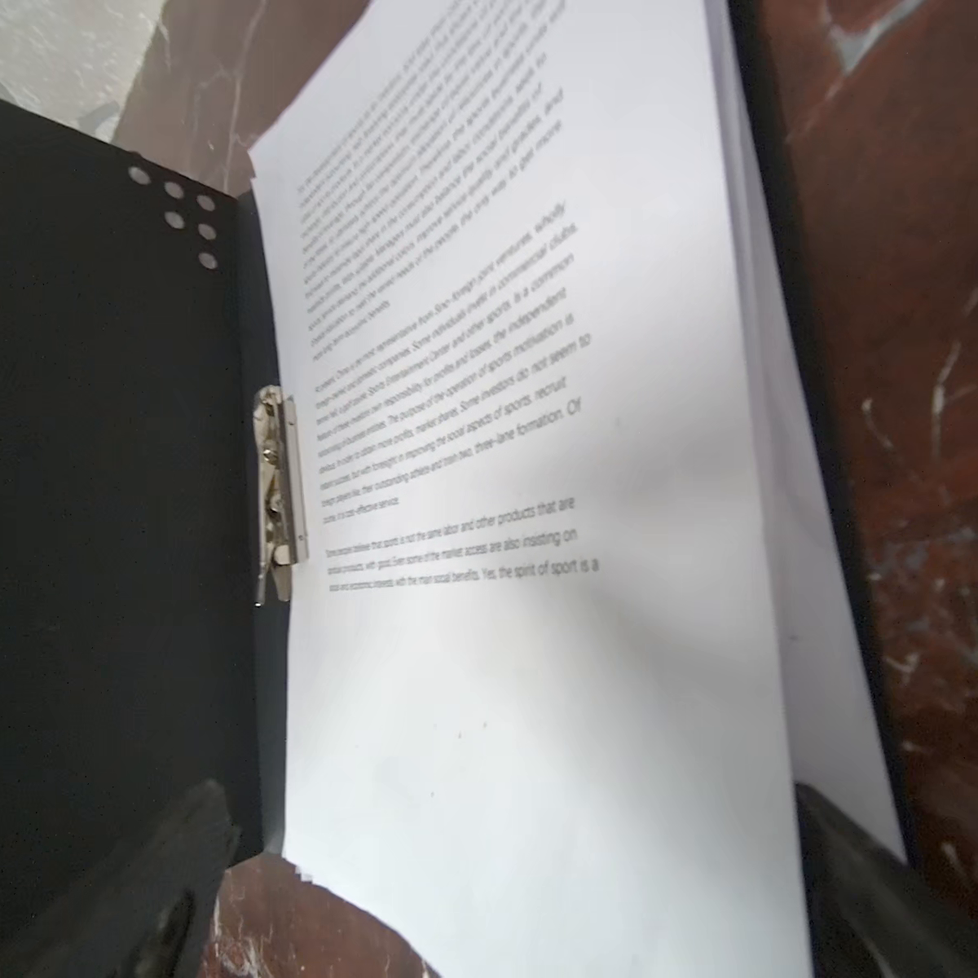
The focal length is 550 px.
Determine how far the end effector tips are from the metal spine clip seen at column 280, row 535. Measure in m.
0.171 m
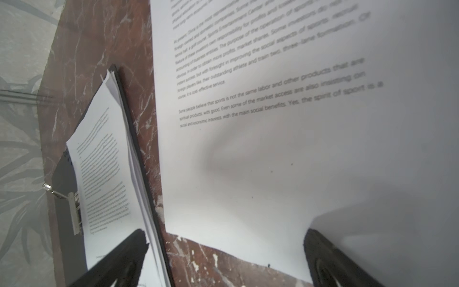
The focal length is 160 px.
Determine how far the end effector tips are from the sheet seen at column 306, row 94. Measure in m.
0.092 m
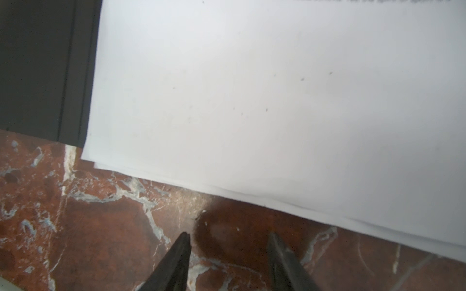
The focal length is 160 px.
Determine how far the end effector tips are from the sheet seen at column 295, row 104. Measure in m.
0.082 m
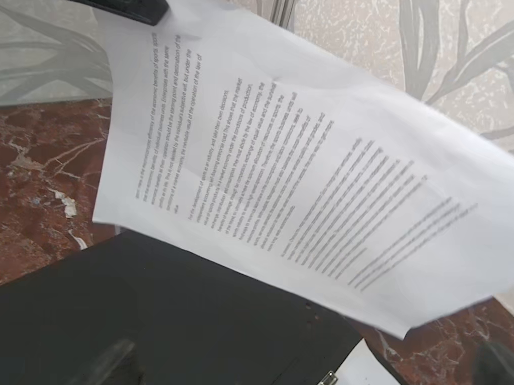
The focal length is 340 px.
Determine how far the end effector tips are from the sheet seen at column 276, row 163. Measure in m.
0.119 m
